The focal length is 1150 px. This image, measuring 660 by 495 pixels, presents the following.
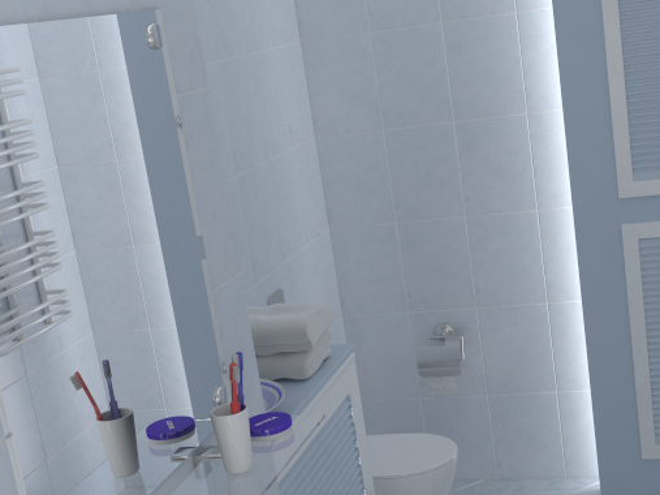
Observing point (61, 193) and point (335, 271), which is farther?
point (335, 271)

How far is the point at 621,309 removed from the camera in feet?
12.3

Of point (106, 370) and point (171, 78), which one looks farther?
point (171, 78)

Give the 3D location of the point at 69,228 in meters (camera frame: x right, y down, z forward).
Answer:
(-0.34, -0.02, 1.55)

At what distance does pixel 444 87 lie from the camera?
3.95 metres

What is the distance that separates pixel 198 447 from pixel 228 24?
1.87 meters

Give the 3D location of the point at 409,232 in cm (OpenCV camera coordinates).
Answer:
(28, -5, 411)

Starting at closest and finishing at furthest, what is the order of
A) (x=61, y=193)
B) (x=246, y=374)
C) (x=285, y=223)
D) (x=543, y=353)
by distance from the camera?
1. (x=61, y=193)
2. (x=246, y=374)
3. (x=285, y=223)
4. (x=543, y=353)

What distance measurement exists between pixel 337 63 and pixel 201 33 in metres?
0.87

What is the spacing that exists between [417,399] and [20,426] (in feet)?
9.72

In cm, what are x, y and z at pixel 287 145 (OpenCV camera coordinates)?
(-14, -34, 385)

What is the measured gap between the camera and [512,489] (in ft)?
13.6

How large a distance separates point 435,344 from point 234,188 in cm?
115

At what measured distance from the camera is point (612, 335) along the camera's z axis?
3779mm

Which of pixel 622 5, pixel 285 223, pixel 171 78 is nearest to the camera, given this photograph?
pixel 171 78

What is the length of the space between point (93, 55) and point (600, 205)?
2377 millimetres

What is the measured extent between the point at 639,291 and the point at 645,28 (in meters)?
0.83

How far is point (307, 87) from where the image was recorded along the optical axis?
13.4ft

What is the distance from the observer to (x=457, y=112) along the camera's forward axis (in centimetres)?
396

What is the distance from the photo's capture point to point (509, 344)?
4099 mm

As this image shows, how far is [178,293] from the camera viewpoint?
6.02 feet

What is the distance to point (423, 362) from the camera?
405 centimetres
